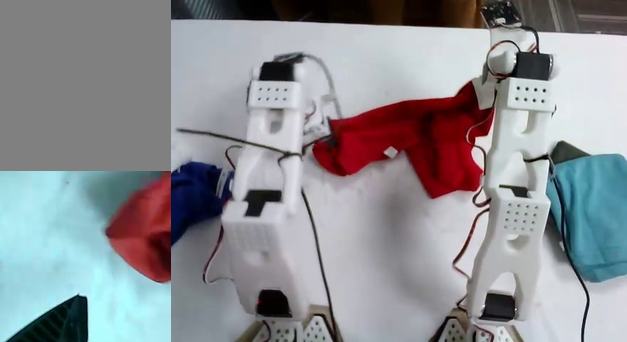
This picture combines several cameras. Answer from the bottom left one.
Need depth of the spot at [167, 229] from the camera. Use cm.
17.6 centimeters
Please tell me the depth of the spot at [78, 252] as seen from the camera. Use cm.
19.1 centimeters
The spot at [89, 323] closer than 30 centimeters to the lens? (Y/N)
Y
i need the depth for the spot at [100, 236]
Use cm.
18.5 centimeters
